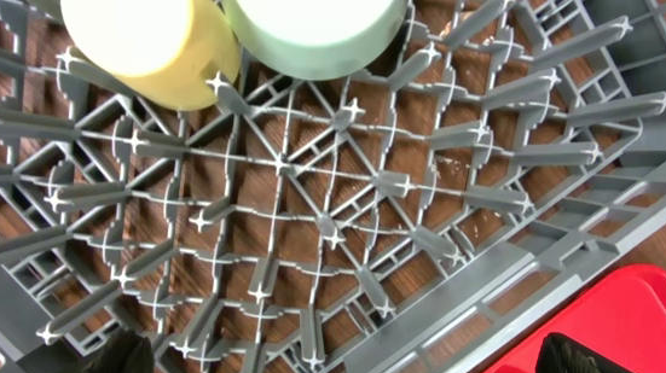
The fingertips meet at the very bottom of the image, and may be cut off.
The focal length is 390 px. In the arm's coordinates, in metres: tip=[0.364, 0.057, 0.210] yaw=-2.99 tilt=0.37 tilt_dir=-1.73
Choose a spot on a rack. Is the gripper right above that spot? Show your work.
Rack: pixel (319, 229)
Spot straight below the gripper: (311, 231)
Offset right in the image ≈ 0.005 m
Offset up in the image ≈ 0.005 m
Image right, in the arm's axes = (cos(yaw), sin(yaw)) = (cos(-2.99), sin(-2.99)) = (-0.989, -0.151)
Image up, in the arm's axes = (-sin(yaw), cos(yaw)) = (0.151, -0.989)
Move = offset right × image right + offset up × image up = 0.005 × (-0.989, -0.151) + 0.005 × (0.151, -0.989) = (-0.004, -0.006) m
Target = tip + move = (0.364, 0.057) + (-0.004, -0.006) = (0.360, 0.051) m
Distance to move = √((-0.004)² + (-0.006)²) = 0.007 m
Lined up (within 0.02 m)? 0.007 < 0.02, so yes
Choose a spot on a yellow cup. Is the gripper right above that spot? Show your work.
Yellow cup: pixel (139, 44)
Spot straight below the gripper: (311, 231)
Offset right in the image ≈ -0.082 m
Offset up in the image ≈ 0.103 m
Image right, in the arm's axes = (cos(yaw), sin(yaw)) = (cos(-2.99), sin(-2.99)) = (-0.989, -0.151)
Image up, in the arm's axes = (-sin(yaw), cos(yaw)) = (0.151, -0.989)
Move = offset right × image right + offset up × image up = -0.082 × (-0.989, -0.151) + 0.103 × (0.151, -0.989) = (0.097, -0.089) m
Target = tip + move = (0.364, 0.057) + (0.097, -0.089) = (0.461, -0.032) m
Distance to move = √(0.097² + (-0.089)²) = 0.132 m
Lined up (within 0.02 m)? 0.132 ≥ 0.02, so no
